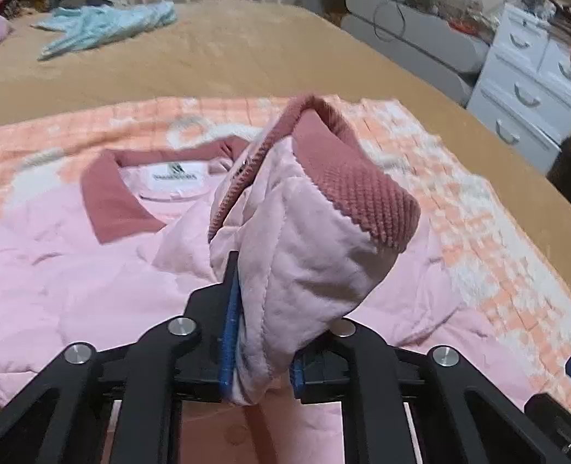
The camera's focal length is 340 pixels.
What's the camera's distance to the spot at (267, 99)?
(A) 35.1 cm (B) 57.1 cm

(B)

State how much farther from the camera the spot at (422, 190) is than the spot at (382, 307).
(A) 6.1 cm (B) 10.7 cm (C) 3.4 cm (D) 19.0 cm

(D)

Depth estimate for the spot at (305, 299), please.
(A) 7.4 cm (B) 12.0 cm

(A)

